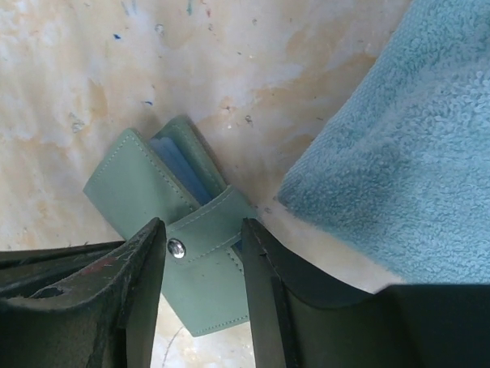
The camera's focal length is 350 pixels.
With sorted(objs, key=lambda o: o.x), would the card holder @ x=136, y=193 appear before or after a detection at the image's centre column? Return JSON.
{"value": "before"}
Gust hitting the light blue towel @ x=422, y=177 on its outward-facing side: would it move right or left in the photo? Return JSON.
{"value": "left"}
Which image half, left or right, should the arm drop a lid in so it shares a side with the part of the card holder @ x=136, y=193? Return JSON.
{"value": "left"}
